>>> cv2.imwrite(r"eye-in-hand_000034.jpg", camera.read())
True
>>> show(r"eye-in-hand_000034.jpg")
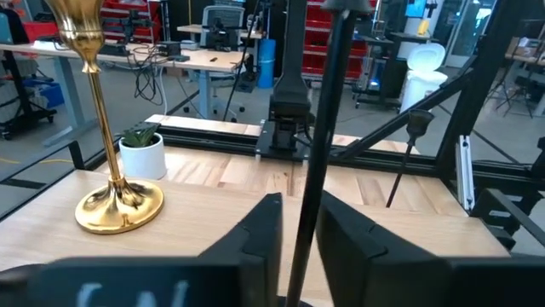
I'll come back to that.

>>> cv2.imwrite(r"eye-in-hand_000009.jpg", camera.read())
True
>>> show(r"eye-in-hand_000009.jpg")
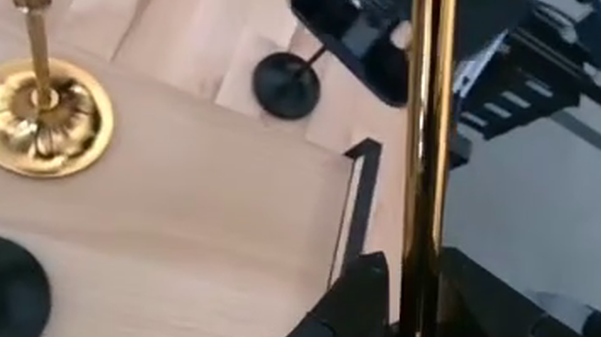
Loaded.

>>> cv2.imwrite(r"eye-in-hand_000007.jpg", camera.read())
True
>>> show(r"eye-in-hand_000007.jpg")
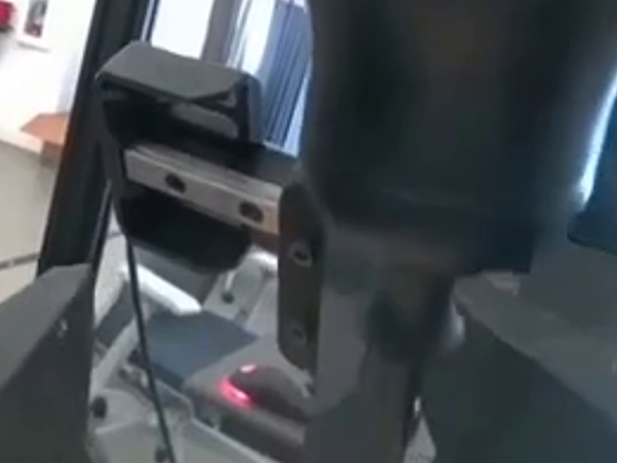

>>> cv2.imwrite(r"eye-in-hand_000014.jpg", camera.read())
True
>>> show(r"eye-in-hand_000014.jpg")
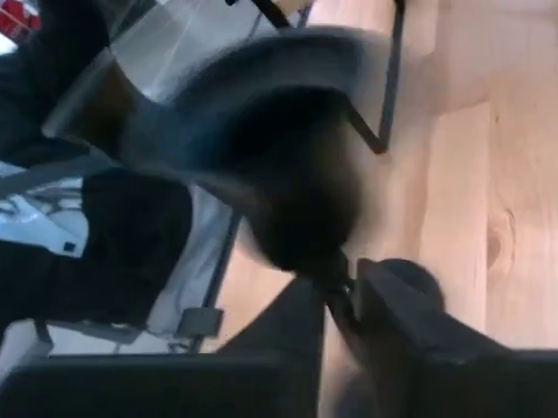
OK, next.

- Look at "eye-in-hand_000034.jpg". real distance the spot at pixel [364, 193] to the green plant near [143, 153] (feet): 1.4
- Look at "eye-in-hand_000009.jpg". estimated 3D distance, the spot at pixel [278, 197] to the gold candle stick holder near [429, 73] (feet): 0.9
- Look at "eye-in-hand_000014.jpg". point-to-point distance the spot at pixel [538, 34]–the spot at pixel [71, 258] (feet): 2.6
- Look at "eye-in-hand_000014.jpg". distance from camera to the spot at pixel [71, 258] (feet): 2.4
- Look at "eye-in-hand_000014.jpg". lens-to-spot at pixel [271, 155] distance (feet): 0.3
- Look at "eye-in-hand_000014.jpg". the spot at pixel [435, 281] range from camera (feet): 0.7
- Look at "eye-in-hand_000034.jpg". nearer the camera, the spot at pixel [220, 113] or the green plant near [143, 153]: green plant near [143, 153]
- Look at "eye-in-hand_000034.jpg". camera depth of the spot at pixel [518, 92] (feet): 14.6
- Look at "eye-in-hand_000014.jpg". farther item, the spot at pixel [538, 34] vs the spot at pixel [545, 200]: spot at pixel [538, 34]
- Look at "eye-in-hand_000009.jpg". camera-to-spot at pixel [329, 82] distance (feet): 1.9
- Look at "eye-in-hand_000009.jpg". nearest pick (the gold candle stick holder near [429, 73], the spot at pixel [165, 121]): gold candle stick holder near [429, 73]
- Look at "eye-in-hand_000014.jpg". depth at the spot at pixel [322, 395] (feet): 0.8
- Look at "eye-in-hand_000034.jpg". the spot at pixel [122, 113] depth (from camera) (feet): 9.7
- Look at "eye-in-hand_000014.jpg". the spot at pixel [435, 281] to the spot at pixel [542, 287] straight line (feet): 0.2
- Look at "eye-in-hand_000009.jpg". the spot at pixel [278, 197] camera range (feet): 1.2
